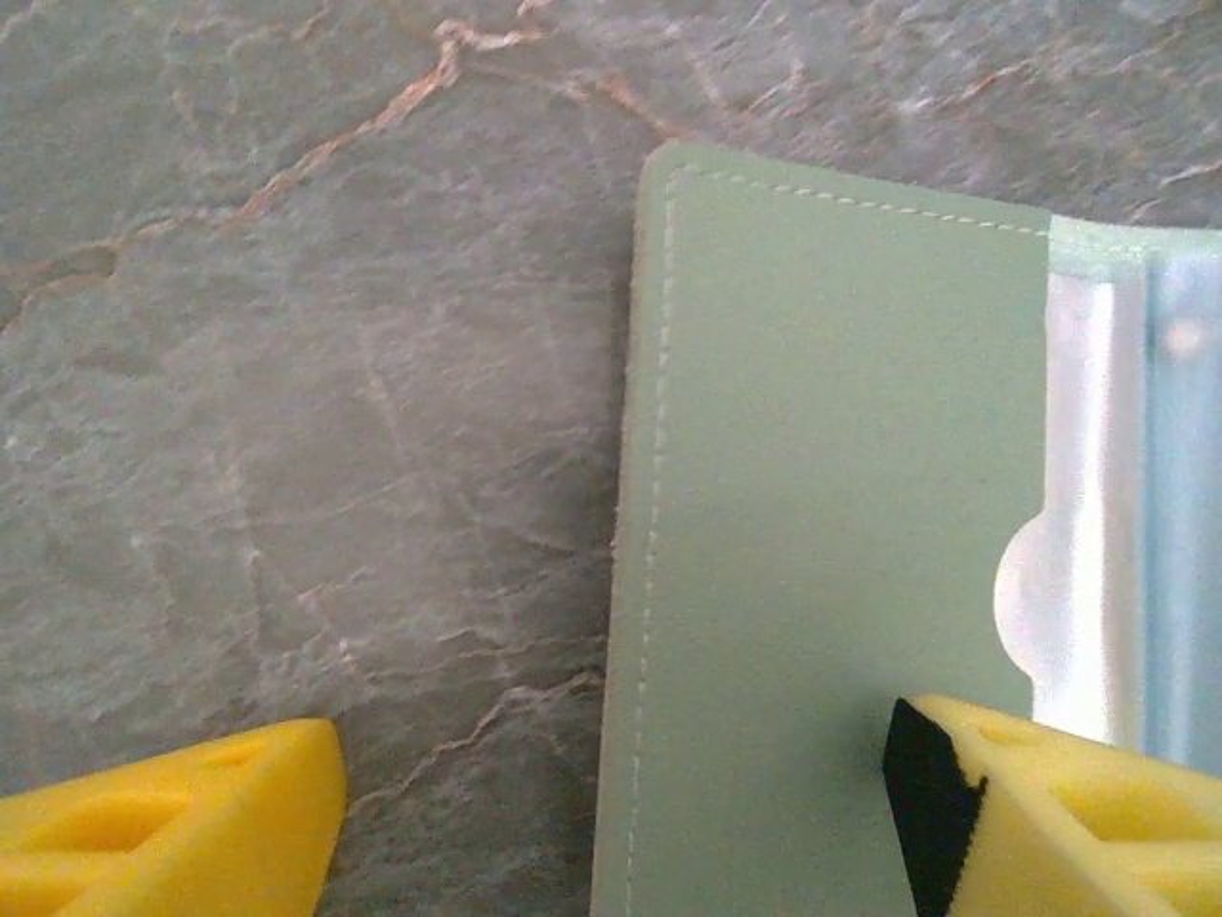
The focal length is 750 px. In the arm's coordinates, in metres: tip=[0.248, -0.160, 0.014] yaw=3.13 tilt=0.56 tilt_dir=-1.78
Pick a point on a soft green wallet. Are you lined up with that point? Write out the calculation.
Soft green wallet: at (833, 472)
Going straight down, the gripper lands at: (611, 738)
Gap right in the image ≈ 0.030 m
Gap up in the image ≈ 0.032 m
Image right, in the arm's axes = (cos(yaw), sin(yaw)) = (cos(3.13), sin(3.13)) = (-1.000, 0.012)
Image up, in the arm's axes = (-sin(yaw), cos(yaw)) = (-0.012, -1.000)
Move = gap right × image right + gap up × image up = 0.030 × (-1.000, 0.012) + 0.032 × (-0.012, -1.000) = (-0.030, -0.032) m
Goal = tip + move = (0.248, -0.160) + (-0.030, -0.032) = (0.218, -0.192) m
Length of the move = √((-0.030)² + (-0.032)²) = 0.044 m
Lined up (within 0.02 m)? 0.044 ≥ 0.02, so no
